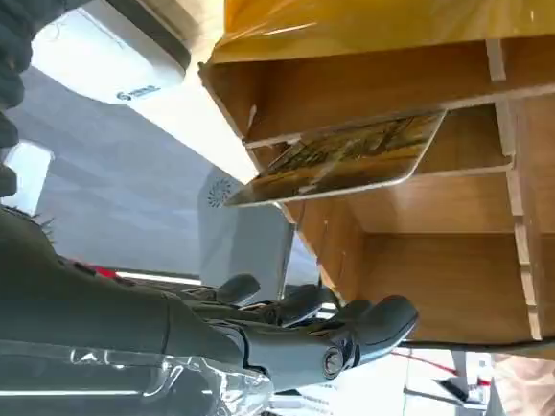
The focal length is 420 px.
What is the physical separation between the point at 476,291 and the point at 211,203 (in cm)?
110.6

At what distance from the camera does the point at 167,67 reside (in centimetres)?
23.3

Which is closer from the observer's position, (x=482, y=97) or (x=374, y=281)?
(x=482, y=97)

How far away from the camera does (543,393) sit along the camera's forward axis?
0.599m

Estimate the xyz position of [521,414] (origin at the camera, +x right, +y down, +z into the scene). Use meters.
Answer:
(0.375, 0.318, 0.615)

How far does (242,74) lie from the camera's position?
0.171m

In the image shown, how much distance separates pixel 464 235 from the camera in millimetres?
223

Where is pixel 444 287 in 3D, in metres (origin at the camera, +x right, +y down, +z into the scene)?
(0.089, 0.042, 0.216)

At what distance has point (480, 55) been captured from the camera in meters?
0.121

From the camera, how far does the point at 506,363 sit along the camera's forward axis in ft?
2.076

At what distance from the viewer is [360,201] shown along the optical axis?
0.238 metres

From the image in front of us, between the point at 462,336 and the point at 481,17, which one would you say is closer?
the point at 481,17

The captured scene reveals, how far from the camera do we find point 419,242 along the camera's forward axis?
23.6 centimetres

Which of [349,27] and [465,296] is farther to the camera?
[465,296]

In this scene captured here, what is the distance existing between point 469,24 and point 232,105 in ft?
0.302

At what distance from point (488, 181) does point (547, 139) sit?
33 millimetres

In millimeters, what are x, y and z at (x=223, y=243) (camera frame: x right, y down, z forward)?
(-150, 101, 1176)

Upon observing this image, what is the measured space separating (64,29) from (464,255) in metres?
0.237

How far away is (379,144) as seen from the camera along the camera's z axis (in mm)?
116

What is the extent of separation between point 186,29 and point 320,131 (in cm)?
13.6

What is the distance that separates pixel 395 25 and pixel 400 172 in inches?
1.98
